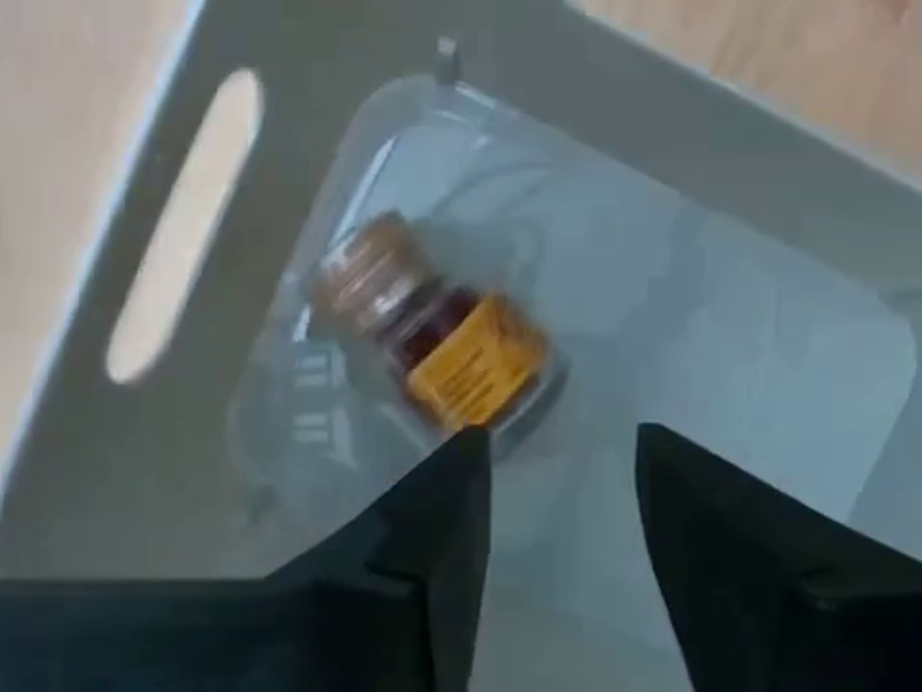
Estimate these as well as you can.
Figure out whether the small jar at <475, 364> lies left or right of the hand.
Left.
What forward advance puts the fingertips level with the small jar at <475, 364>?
3.3 centimetres.
